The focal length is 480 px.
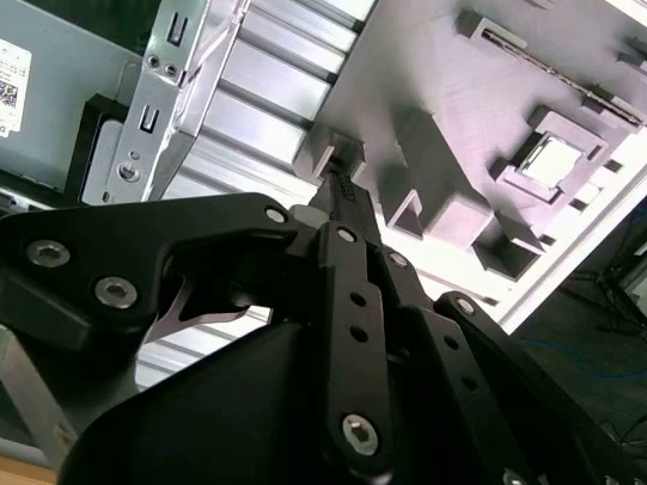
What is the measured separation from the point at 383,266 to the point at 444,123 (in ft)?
0.86

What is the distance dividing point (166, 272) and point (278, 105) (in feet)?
0.94

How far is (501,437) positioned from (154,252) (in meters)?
0.07

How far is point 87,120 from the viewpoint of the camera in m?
0.19

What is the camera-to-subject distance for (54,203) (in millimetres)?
212

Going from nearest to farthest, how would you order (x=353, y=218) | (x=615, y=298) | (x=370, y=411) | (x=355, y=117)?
(x=370, y=411) < (x=353, y=218) < (x=355, y=117) < (x=615, y=298)

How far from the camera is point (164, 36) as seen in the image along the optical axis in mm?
169

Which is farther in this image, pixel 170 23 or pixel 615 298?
pixel 615 298

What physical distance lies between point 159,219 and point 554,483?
0.301ft

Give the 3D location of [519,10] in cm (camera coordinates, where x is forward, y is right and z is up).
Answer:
(31.6, 13.1, 15.6)

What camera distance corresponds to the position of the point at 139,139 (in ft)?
0.63

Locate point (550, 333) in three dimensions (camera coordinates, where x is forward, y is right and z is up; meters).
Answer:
(1.660, 0.783, -0.315)

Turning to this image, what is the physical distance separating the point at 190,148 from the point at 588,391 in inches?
77.32

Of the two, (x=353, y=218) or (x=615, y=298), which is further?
(x=615, y=298)

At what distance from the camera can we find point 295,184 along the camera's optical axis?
39.4cm

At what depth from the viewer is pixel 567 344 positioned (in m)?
1.69

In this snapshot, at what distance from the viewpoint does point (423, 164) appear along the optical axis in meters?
0.30

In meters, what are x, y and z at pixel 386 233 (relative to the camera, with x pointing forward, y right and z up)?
(0.422, 0.056, 0.008)

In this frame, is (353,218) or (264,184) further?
(264,184)

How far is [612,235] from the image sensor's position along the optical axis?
1424 millimetres

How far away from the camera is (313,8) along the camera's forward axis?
0.32 metres

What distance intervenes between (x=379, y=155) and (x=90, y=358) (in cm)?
32.4

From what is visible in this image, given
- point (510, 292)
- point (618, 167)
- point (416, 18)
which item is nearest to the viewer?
point (416, 18)
